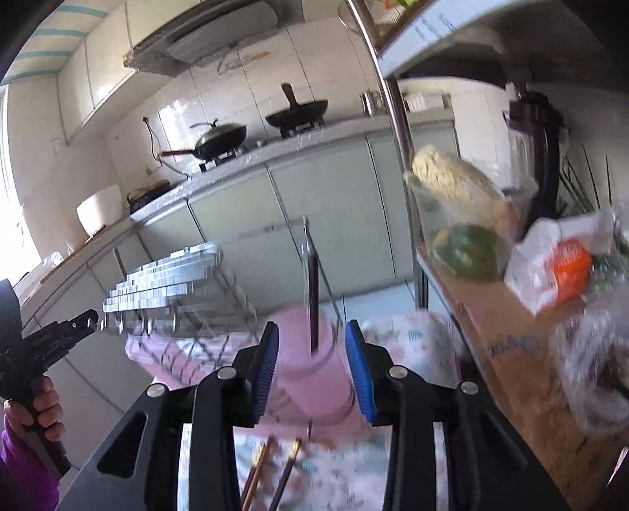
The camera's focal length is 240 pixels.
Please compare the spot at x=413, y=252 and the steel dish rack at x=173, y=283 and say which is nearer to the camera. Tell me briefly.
The steel dish rack at x=173, y=283 sits closer.
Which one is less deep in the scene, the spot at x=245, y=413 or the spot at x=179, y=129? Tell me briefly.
Should be the spot at x=245, y=413.
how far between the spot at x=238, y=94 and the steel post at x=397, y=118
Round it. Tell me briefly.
Just about 49 in.
